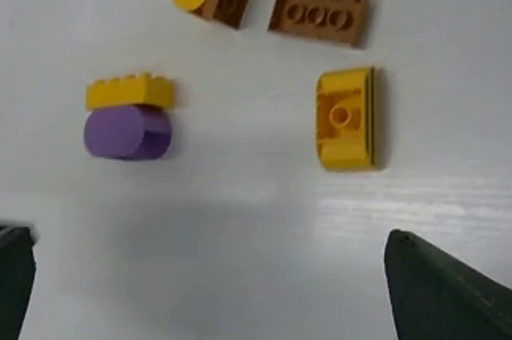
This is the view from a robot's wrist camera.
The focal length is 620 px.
Which side edge of the image, left or right, would the purple rounded brick @ [125, 133] reach first if pushed sideways along the shortest route out?
left
If the photo were rotated 180 degrees, which side of the purple rounded brick @ [125, 133] would the yellow lego @ [345, 93] be on, left or right?
left
Suppose a toy car drives from the yellow lego @ [345, 93] straight to the photo's right side. Does it have to cross the middle of the photo?
no
